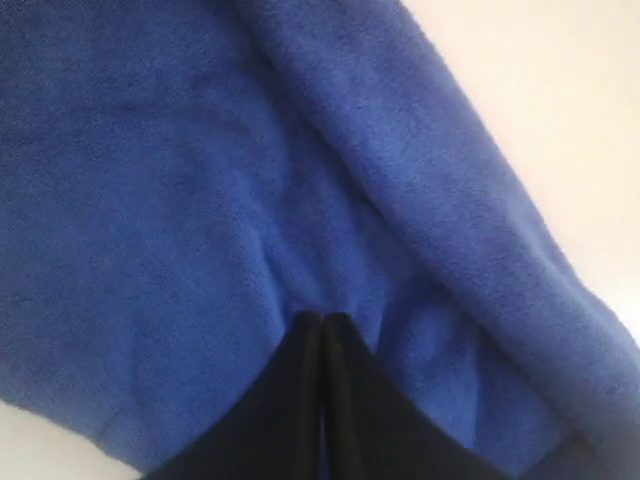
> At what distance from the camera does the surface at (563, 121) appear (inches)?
around 7.7in
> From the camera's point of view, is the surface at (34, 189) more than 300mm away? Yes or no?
no
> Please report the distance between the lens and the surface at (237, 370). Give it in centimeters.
around 15.8cm
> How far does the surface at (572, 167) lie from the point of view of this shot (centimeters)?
around 19.4cm
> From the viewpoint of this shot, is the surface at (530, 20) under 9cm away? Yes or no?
no
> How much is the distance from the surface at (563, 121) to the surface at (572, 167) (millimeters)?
around 19mm
